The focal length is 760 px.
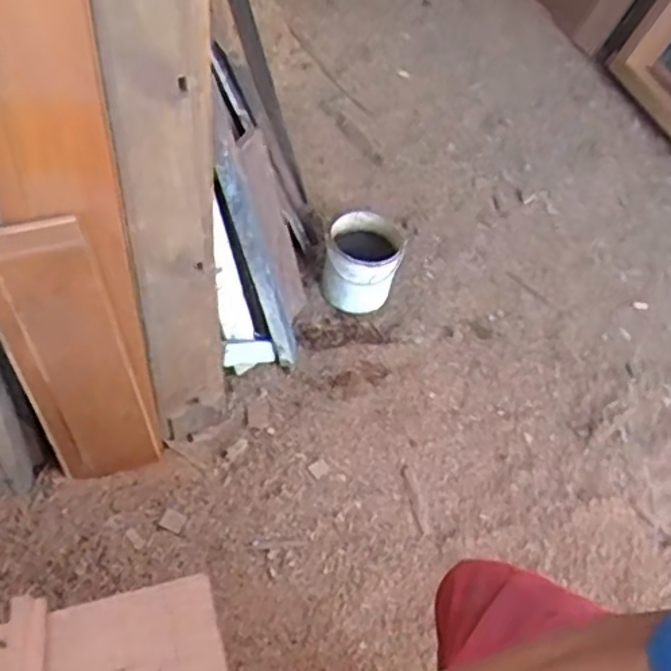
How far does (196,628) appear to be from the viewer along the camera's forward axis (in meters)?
0.62

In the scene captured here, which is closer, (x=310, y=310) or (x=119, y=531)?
(x=119, y=531)

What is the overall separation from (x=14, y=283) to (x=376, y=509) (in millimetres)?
821

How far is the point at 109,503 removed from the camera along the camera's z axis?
1.48 m

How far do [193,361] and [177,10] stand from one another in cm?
66.0

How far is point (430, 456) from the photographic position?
1639 millimetres

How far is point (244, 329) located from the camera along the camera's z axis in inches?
64.97

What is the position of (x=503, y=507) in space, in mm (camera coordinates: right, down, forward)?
(351, 360, 1587)

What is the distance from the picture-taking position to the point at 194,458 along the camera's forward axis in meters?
1.55

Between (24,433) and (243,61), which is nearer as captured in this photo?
(24,433)

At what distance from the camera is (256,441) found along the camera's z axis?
160.8cm

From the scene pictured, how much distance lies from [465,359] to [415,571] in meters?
0.59

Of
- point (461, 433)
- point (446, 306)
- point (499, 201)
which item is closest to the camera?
point (461, 433)

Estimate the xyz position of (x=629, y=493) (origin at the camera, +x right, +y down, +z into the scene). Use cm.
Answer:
(63.9, 34.4, 164.9)

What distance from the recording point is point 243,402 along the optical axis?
166.6cm

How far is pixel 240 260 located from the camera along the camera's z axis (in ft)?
5.04

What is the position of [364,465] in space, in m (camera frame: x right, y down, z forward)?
(0.061, 0.273, 1.587)

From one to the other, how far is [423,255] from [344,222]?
286mm

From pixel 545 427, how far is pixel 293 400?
1.903ft

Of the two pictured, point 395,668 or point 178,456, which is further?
point 178,456

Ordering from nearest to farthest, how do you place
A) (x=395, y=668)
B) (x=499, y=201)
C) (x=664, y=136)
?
1. (x=395, y=668)
2. (x=499, y=201)
3. (x=664, y=136)

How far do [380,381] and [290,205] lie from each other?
46.6 cm

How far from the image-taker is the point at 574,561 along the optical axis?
1.50 metres
